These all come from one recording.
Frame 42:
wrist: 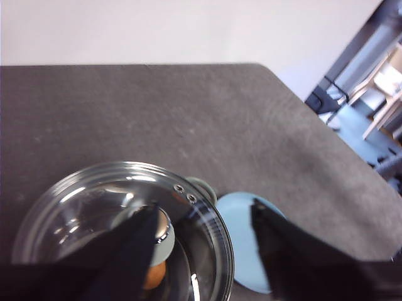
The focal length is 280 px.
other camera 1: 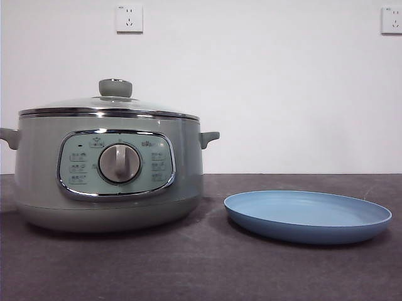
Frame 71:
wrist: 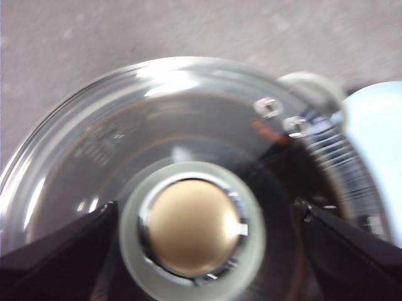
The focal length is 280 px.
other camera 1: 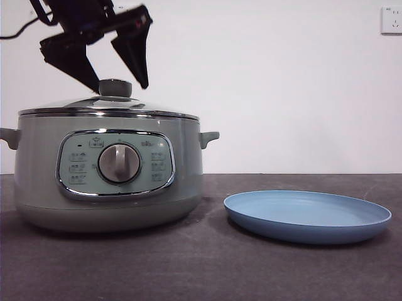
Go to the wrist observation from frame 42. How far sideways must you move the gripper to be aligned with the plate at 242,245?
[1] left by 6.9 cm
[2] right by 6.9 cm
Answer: [2]
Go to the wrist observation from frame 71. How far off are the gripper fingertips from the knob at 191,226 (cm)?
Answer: 1.2 cm
